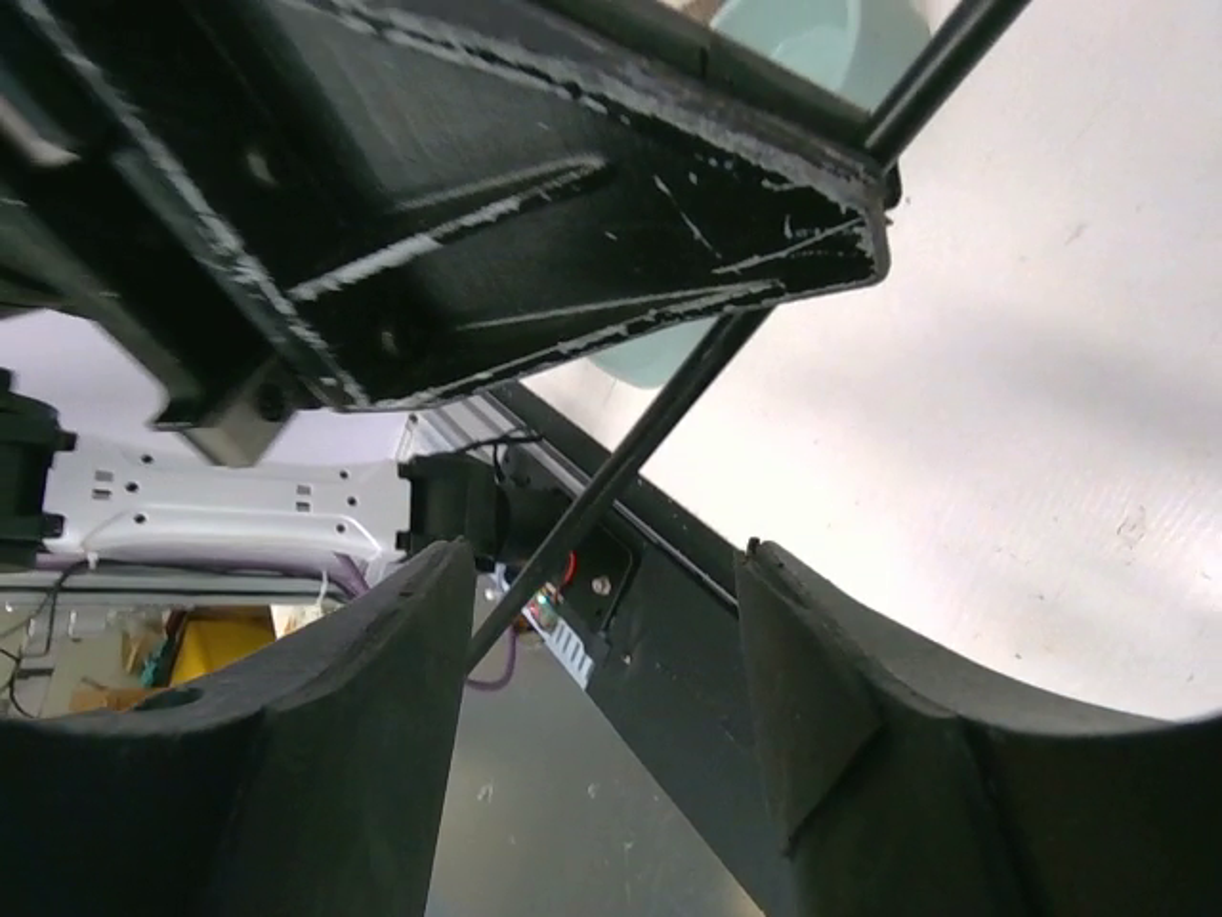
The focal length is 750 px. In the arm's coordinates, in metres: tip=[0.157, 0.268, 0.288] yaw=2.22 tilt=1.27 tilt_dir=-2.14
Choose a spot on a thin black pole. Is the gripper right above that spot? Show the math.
Thin black pole: pixel (936, 85)
Where the gripper would land: (1072, 601)
Gap right in the picture ~ 0.084 m (as if seen from straight overhead; perspective puts the point's pixel left of the landing spot)
Gap up in the picture ~ 0.044 m
Picture right, in the arm's axes = (cos(yaw), sin(yaw)) = (cos(2.22), sin(2.22)) = (-0.605, 0.797)
Picture up, in the arm's axes = (-sin(yaw), cos(yaw)) = (-0.797, -0.605)
Move = gap right * picture right + gap up * picture up = 0.084 * (-0.605, 0.797) + 0.044 * (-0.797, -0.605) = (-0.086, 0.040) m
Target = tip + move = (0.157, 0.268) + (-0.086, 0.040) = (0.071, 0.308) m
Distance to move = sqrt((-0.086)**2 + 0.040**2) = 0.095 m
Lined up (within 0.02 m)? 0.095 >= 0.02, so no
